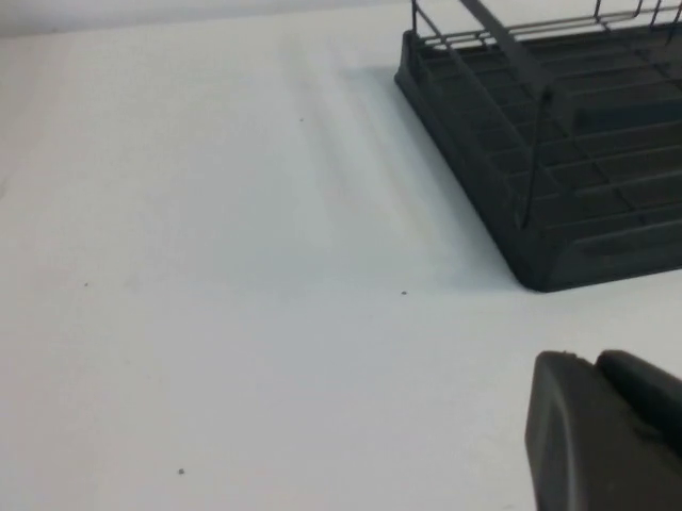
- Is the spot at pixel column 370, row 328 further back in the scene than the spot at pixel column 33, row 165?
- nope
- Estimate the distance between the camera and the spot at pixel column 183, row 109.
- 0.547 metres
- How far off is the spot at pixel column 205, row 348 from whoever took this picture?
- 0.367 metres
